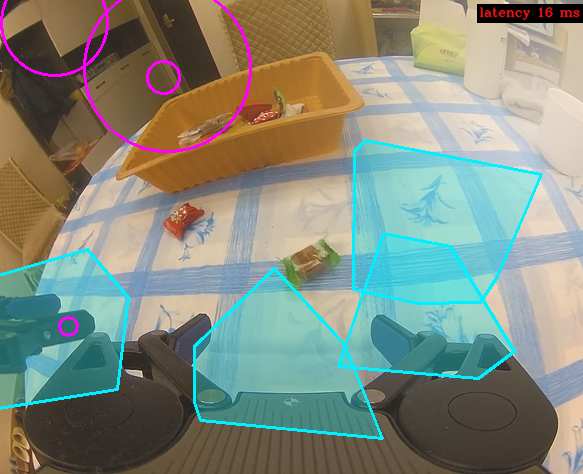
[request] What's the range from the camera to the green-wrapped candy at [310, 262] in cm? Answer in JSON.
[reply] {"result_cm": 19.9}
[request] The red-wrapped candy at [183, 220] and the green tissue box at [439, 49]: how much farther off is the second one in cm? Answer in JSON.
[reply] {"result_cm": 6.7}
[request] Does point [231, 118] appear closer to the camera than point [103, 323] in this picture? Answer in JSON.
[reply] {"result": false}
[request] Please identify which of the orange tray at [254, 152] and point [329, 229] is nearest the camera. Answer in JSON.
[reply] {"result": "point [329, 229]"}
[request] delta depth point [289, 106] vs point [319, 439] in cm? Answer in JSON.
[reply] {"result_cm": 27.2}
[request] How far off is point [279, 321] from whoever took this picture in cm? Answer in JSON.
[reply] {"result_cm": 19.5}
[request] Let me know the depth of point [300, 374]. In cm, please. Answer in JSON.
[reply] {"result_cm": 16.9}
